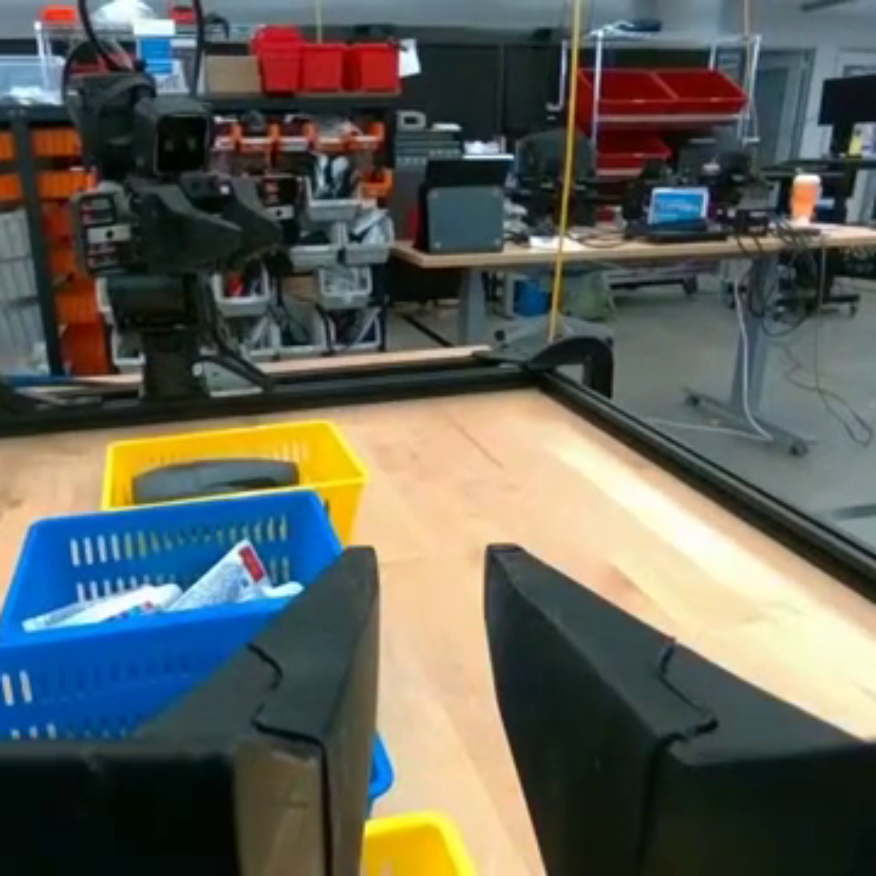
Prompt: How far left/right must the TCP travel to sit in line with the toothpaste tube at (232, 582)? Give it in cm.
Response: 7.3 to the left

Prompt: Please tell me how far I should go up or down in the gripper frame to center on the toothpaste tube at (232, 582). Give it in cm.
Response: 15.8 down

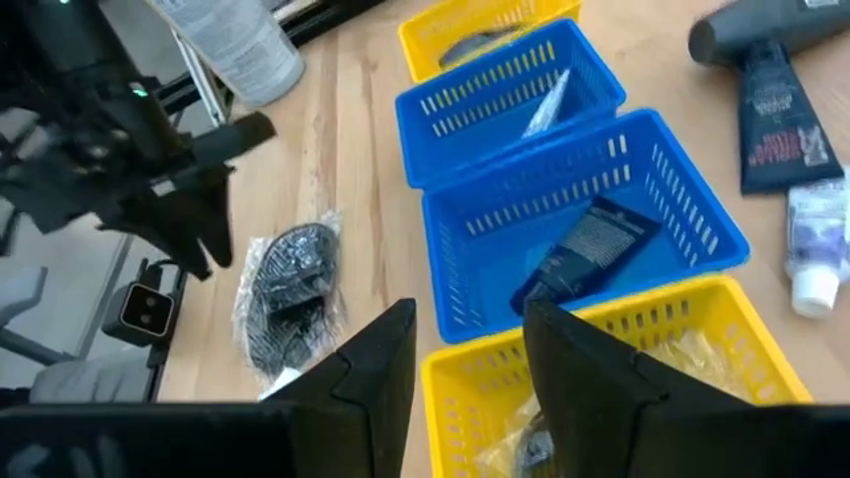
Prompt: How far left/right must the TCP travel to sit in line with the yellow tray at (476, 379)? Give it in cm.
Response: 1.6 to the right

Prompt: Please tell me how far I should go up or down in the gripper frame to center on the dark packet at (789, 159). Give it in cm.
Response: 1.3 up

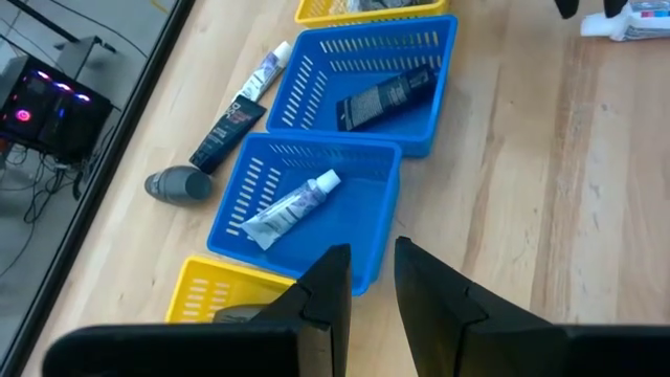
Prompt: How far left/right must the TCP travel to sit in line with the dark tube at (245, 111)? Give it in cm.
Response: 12.1 to the left

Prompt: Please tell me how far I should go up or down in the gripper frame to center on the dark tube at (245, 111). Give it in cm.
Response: 0.8 up

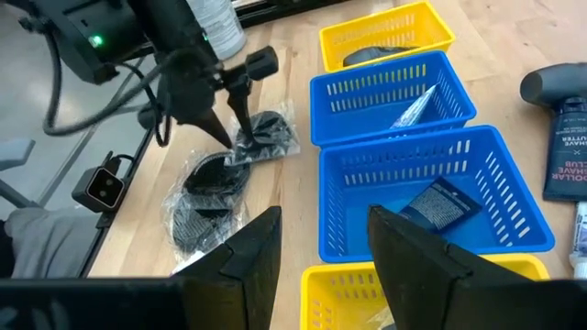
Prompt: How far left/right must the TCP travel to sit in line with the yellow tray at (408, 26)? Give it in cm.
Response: 15.2 to the right

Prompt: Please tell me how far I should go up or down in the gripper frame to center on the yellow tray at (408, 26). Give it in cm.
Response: 9.6 up

